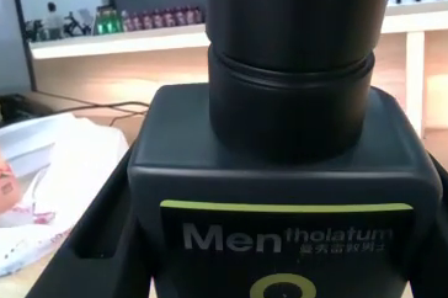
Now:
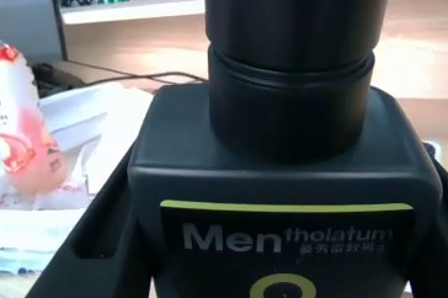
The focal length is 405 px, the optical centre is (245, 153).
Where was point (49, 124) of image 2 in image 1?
[3, 152]
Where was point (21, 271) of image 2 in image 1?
out of view
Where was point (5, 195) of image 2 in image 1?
out of view
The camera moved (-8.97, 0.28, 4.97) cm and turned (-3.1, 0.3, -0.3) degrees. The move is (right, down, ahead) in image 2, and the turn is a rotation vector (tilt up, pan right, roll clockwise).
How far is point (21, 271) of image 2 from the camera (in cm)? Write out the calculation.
Match in image 1: out of view, so can't triangulate
Estimated depth ≈ 34.4 cm
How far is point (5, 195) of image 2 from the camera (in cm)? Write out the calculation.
Match in image 1: out of view, so can't triangulate
Estimated depth ≈ 47.3 cm
